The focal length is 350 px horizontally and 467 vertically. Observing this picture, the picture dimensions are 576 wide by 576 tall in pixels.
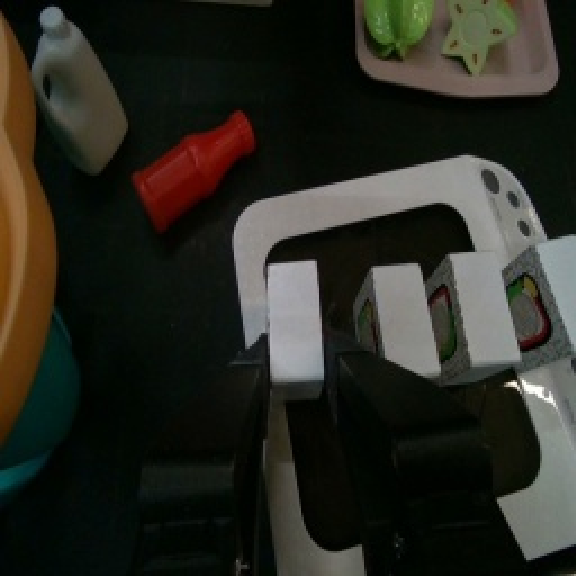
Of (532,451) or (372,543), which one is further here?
(532,451)

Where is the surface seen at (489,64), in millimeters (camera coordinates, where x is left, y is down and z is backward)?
(-150, -128, -262)

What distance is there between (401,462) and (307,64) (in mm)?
241

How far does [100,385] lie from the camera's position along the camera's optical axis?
0.635ft

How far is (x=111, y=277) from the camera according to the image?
8.29 inches

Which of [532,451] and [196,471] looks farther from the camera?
[532,451]

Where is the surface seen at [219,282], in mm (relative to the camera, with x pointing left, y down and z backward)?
(42, -4, -211)

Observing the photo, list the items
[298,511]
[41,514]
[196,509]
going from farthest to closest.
[41,514] > [298,511] > [196,509]

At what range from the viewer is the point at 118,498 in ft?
0.59

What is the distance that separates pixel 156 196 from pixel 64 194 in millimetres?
77

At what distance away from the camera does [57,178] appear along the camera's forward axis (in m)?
0.23

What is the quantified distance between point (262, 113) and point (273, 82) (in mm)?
23

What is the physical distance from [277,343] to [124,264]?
128 mm

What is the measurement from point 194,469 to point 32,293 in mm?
50

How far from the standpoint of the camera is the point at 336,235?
0.613 feet

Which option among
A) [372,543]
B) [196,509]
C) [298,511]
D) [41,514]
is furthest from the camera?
[41,514]

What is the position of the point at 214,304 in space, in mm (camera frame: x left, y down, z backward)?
(44, 6, -207)

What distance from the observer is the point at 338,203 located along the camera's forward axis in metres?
0.19

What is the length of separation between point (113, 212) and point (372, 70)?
0.621ft

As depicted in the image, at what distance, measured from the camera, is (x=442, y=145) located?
24.2cm

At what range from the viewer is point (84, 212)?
0.729 ft

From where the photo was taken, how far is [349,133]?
24.2cm

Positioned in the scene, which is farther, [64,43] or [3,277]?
[64,43]
